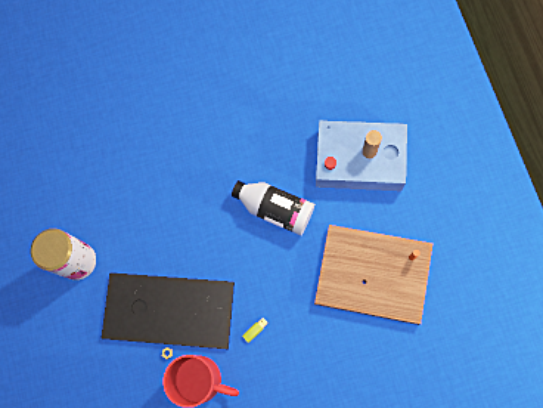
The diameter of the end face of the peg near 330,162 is 2cm.
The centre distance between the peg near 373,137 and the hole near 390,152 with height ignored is 4cm.
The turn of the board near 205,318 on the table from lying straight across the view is 4 deg.
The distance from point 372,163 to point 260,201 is 20cm.
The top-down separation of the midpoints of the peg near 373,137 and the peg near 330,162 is 7cm.
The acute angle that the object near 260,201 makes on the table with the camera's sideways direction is 25 deg.
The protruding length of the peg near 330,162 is 1cm.
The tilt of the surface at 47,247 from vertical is 90 deg.
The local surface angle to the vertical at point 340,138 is 90 deg.
